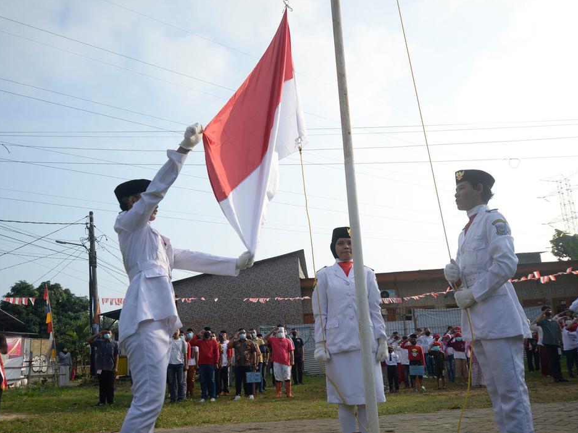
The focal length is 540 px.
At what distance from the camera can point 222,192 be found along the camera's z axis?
436 cm

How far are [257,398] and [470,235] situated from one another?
12.2m

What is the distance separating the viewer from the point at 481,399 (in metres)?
11.1

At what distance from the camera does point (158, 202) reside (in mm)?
3658

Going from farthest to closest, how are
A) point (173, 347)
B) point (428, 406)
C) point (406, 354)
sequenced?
point (406, 354)
point (173, 347)
point (428, 406)

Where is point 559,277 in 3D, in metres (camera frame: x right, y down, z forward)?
(13.89, 3.12, 28.23)

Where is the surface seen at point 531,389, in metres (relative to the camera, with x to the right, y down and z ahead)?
(6.01, 4.30, 13.62)

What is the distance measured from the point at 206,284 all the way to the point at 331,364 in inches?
1020

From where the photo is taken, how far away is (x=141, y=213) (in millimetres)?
3695

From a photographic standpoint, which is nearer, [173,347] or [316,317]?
[316,317]

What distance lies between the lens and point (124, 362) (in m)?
22.6

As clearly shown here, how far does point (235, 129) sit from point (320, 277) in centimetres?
161

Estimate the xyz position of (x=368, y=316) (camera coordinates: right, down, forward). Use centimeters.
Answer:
(58, 73, 395)

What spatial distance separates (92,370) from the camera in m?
24.4

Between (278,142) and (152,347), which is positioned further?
(278,142)

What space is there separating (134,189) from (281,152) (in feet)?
4.43

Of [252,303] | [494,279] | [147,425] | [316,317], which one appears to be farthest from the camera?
[252,303]

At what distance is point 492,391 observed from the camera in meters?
4.24

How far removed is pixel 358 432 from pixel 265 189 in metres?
2.29

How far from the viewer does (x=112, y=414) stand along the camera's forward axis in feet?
36.2

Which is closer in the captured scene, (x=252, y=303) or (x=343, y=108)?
(x=343, y=108)

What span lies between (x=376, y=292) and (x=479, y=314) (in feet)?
3.11

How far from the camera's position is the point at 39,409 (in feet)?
44.0
